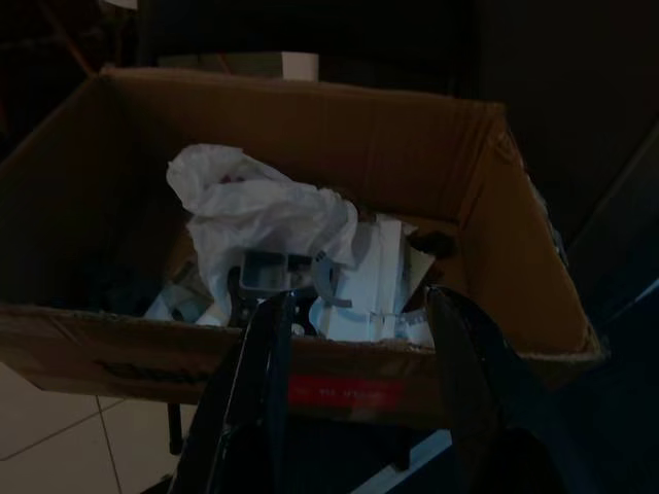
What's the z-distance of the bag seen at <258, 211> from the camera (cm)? 40 cm.
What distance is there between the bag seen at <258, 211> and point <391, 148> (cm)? It comes to 19 cm.
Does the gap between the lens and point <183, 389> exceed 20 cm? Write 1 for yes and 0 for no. 1
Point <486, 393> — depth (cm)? The depth is 7 cm.
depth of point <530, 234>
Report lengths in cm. Roughly 37 cm.
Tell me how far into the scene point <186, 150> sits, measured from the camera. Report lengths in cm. Somewhere near 45 cm.
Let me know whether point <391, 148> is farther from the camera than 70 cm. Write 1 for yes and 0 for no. 0
